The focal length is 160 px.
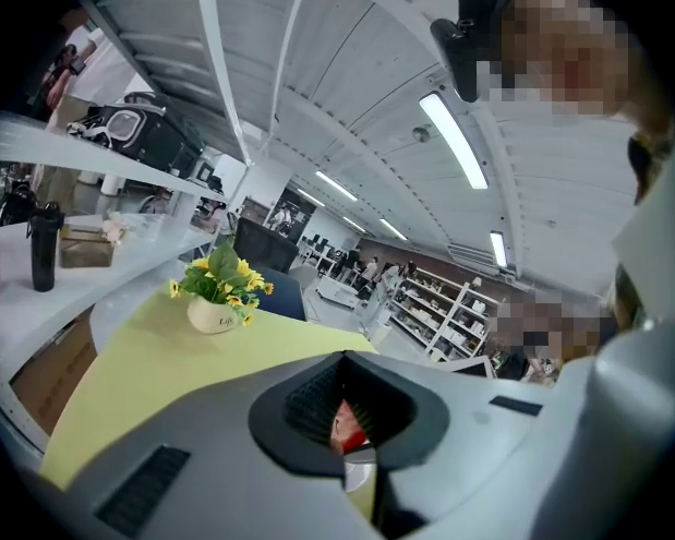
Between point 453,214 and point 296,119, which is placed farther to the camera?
point 453,214

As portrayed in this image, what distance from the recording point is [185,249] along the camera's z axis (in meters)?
0.909

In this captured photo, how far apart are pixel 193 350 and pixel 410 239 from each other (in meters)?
5.353

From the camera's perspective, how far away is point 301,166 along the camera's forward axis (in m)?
4.198

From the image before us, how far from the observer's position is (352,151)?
239.9 cm

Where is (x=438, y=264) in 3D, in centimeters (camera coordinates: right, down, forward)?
(299.7, -16.3, 442.8)

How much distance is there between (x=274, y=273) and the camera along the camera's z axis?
82.7cm

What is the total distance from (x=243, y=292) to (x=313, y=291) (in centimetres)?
339.7

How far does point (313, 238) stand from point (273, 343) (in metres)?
4.343

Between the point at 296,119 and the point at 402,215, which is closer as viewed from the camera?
the point at 296,119

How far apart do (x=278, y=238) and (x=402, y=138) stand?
86.68 inches

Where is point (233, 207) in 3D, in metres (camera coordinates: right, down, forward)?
(-3.076, -1.853, 4.268)

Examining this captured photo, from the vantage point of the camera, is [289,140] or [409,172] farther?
[289,140]

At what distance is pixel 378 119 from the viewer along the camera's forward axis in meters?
1.705

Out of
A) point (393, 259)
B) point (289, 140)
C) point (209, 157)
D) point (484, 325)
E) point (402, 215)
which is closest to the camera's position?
point (209, 157)

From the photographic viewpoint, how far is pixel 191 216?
4.910 feet

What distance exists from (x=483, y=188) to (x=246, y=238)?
238.4 cm

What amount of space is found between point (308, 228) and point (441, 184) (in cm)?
335.8

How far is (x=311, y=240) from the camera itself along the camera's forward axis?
178.88 inches

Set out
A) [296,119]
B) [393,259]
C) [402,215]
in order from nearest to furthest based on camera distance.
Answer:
[296,119] → [402,215] → [393,259]

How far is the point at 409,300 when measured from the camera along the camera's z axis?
461.9 centimetres

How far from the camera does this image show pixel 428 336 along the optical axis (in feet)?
12.489

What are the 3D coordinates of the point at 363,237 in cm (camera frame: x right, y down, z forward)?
(80.0, -100.2, 494.2)
